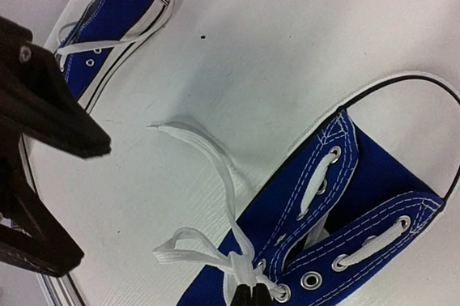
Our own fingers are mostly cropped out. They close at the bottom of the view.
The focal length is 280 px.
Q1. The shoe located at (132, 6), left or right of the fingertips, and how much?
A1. Left 12.0 cm

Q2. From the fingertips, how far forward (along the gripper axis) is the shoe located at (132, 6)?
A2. 20.8 cm

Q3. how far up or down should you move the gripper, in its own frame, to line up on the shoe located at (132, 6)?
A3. Up 11.3 cm

